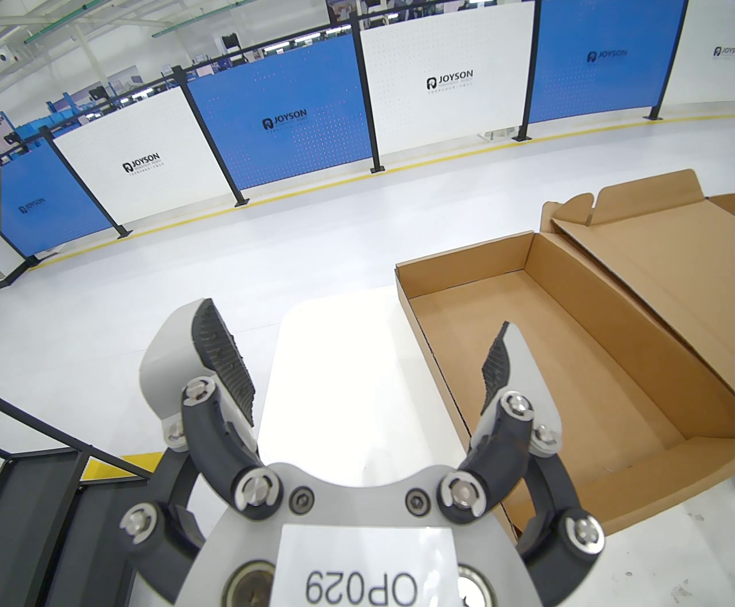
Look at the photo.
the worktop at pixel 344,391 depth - 0.333 m
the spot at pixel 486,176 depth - 2.072 m
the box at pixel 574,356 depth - 0.314 m
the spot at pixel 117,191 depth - 2.490 m
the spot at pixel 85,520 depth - 0.862 m
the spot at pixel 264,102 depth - 2.189 m
